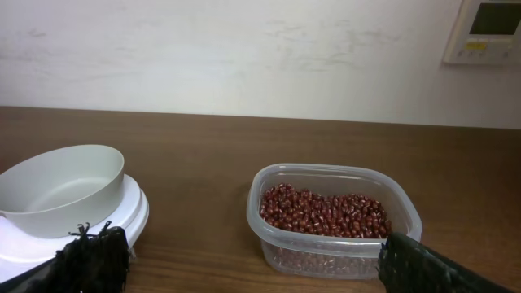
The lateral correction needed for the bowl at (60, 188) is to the left.
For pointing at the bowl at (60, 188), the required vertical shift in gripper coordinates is down.
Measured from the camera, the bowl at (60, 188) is 32 cm away.
